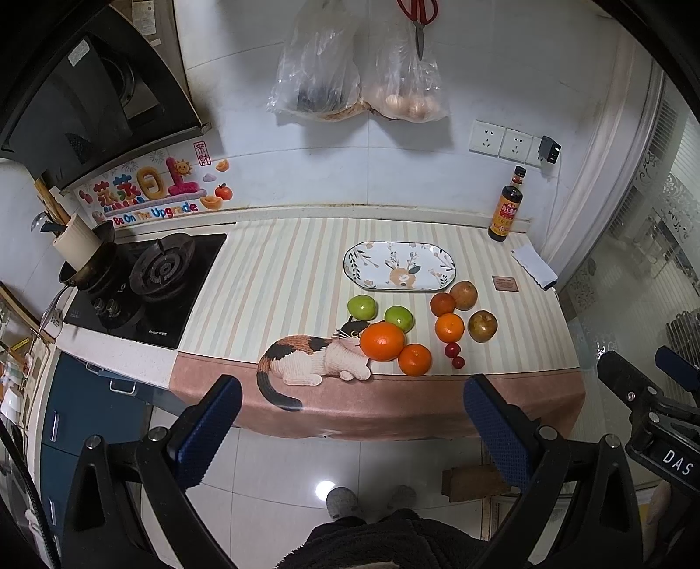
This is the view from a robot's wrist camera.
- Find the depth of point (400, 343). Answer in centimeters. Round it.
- 49cm
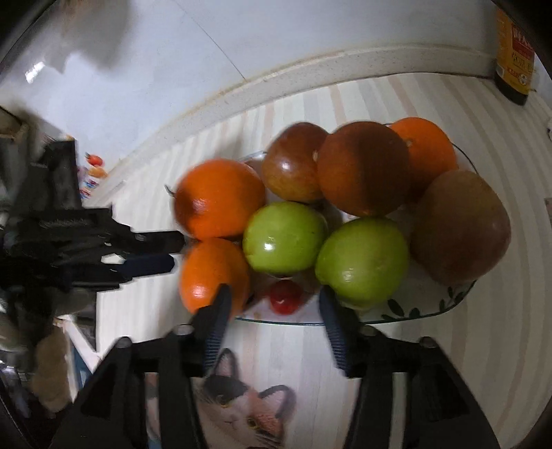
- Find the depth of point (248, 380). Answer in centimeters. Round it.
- 16cm
